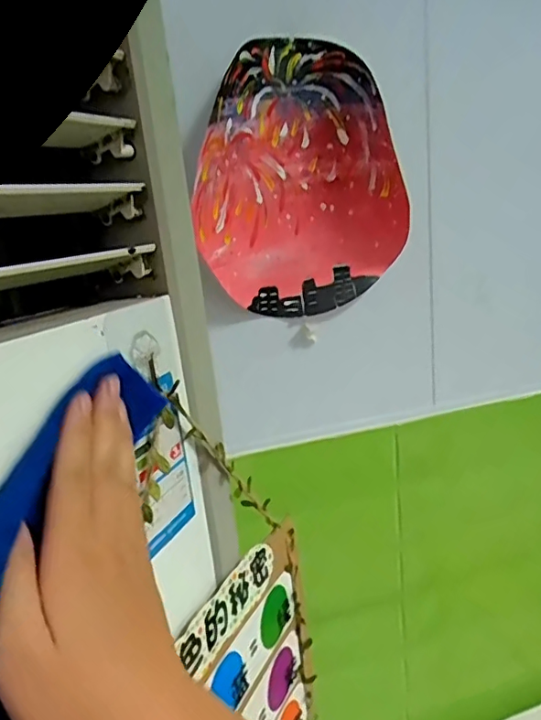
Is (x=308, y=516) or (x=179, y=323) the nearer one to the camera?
(x=179, y=323)

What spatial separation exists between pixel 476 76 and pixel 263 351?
0.392 metres

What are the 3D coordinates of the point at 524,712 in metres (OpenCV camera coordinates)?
(0.492, 0.681, 1.029)

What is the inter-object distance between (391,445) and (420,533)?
0.442m

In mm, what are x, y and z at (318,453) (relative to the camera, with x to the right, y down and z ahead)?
(68, 133, 760)

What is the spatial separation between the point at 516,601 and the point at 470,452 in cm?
35.9

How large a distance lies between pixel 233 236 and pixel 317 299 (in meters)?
0.140

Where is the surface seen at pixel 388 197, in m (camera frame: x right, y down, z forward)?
(0.142, -0.197, 0.646)

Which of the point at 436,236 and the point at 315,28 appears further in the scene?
the point at 315,28

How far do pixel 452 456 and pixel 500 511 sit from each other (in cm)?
16.2

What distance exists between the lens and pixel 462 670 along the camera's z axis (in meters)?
1.095

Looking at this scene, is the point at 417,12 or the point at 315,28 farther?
the point at 315,28

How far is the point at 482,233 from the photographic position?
1.981 feet

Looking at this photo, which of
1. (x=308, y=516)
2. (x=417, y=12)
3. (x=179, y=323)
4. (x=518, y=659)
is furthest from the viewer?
(x=518, y=659)

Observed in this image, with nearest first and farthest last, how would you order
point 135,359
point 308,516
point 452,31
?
point 135,359 → point 452,31 → point 308,516

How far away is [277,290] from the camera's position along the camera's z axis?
67.7 centimetres

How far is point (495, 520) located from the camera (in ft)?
3.555

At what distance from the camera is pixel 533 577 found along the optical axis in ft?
3.613

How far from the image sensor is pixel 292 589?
502 millimetres

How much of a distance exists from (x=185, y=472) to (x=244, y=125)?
1.345 ft

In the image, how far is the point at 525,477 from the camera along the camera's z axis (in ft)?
3.375

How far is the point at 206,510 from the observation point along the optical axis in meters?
0.394

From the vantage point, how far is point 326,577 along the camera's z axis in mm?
815
